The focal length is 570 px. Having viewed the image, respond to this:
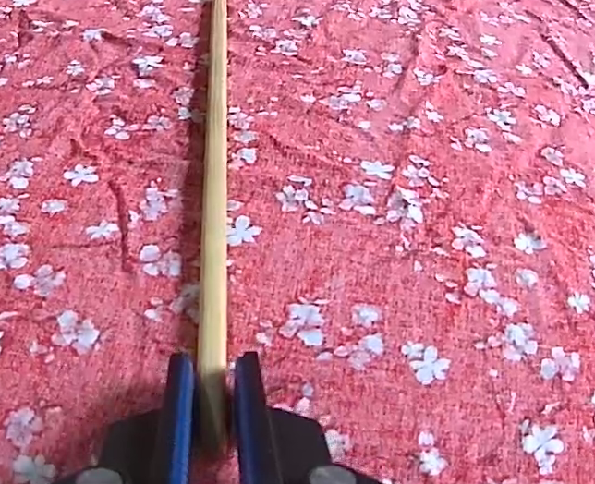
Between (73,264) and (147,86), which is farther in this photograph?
(147,86)

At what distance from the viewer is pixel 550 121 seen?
21.3cm

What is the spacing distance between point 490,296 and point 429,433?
46mm

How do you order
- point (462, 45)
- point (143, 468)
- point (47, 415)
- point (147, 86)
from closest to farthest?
point (143, 468), point (47, 415), point (147, 86), point (462, 45)

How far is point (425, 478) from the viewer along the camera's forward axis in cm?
11.8

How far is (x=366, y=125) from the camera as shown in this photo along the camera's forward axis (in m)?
0.195

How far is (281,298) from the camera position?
0.145 m

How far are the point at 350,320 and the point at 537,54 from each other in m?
0.185

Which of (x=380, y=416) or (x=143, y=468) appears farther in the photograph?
(x=380, y=416)

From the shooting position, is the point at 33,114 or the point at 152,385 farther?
the point at 33,114

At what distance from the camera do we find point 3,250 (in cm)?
14.4

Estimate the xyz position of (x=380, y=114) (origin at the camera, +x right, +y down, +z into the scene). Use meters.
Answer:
(0.030, -0.045, 0.200)

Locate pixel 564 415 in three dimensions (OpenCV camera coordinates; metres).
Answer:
(0.070, 0.044, 0.130)

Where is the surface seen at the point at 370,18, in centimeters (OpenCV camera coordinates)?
(3.6, -10.2, 24.8)

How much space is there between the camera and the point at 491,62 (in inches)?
9.33

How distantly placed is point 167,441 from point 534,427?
0.298ft

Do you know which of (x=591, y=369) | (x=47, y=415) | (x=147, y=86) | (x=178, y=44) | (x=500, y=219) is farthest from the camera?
(x=178, y=44)

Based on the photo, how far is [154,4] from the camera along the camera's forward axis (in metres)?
0.240

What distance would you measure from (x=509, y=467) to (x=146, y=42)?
0.197m

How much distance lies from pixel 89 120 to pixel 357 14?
13.5 cm

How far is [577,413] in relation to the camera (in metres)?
0.132

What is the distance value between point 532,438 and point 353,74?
0.148 m

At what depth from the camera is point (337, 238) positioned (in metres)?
0.160
